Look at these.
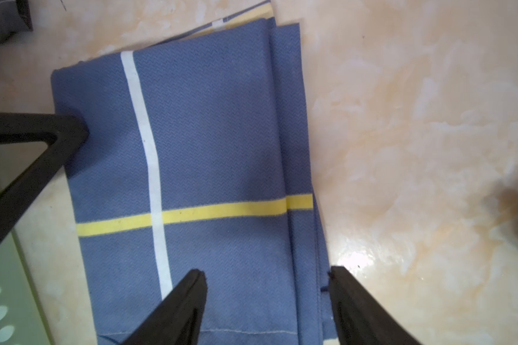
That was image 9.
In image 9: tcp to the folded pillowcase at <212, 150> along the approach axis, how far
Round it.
2 in
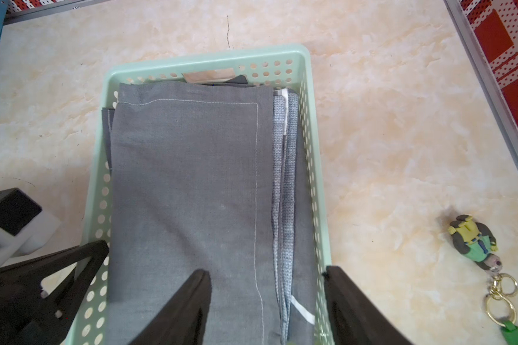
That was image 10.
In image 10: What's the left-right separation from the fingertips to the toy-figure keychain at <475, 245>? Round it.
10 in to the right
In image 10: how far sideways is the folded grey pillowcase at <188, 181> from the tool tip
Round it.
3 in to the left
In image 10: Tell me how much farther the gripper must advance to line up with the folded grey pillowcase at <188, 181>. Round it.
5 in
